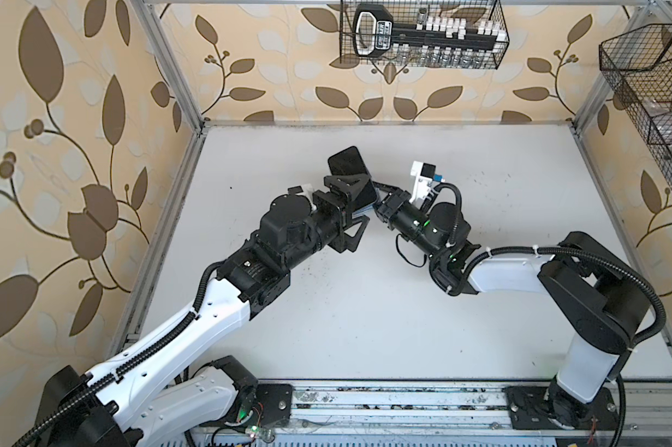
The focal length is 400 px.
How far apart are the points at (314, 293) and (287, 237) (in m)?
0.386
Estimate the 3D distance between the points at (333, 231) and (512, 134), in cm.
77.3
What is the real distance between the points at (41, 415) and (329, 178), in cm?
44.4
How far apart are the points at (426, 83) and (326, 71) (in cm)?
28.4
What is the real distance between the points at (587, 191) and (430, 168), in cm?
55.1
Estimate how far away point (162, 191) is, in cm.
108.3
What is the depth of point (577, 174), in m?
1.108
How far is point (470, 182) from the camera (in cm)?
109.8
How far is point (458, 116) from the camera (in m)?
1.242
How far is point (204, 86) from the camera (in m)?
1.165
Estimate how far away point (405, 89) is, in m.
1.163
